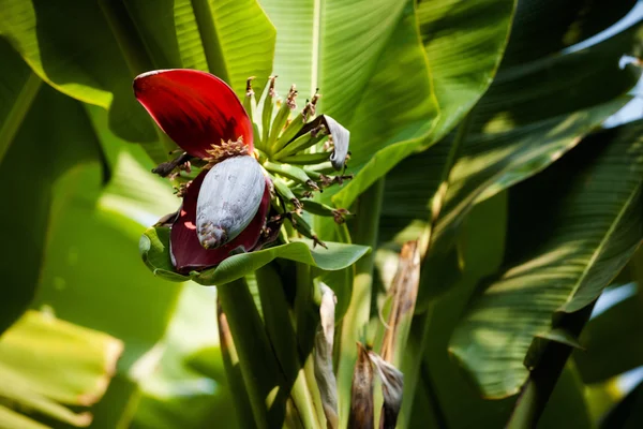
Q: Which is the more distant of the large green leaf at [555, 255] and the sunlit leaf at [247, 260]?
A: The large green leaf.
